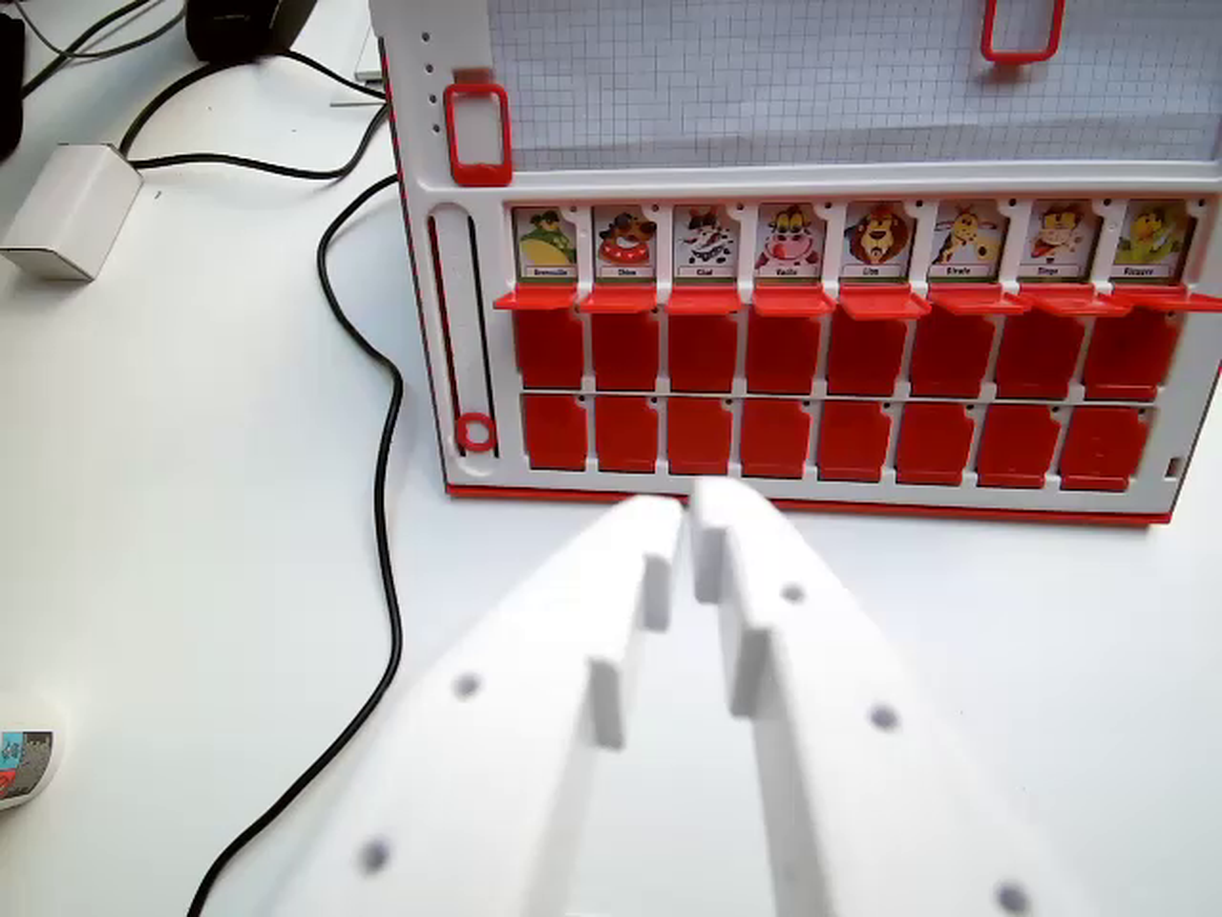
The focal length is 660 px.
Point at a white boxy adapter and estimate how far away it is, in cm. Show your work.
Location: (65, 228)
Edge pixels: (39, 276), (111, 148)
Span in the image = √((111 - 39)² + (276 - 148)²) = 147 px
Physical span ≈ 8.9 cm
Depth = focal length · physical span / span in the image = 660 · 8.9 / 147 = 40.0 cm
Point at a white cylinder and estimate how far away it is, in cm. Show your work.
Location: (31, 726)
Edge pixels: (31, 696), (31, 797)
Span in the image = 797 - 696 = 101 px
Physical span ≈ 4.2 cm
Depth = focal length · physical span / span in the image = 660 · 4.2 / 101 = 27.4 cm
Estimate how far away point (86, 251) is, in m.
0.39
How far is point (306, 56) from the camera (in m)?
0.46
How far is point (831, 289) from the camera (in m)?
0.25
